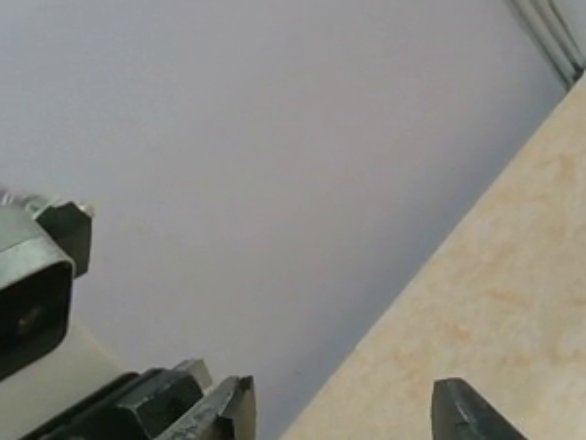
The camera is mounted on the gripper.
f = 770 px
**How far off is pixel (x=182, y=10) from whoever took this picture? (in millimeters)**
785

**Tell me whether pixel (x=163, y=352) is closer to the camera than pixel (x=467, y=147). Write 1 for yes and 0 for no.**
1

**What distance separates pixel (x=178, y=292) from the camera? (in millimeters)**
804

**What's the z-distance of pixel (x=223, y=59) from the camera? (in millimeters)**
805

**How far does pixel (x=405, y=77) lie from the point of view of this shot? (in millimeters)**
886

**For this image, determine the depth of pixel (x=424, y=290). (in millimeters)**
809

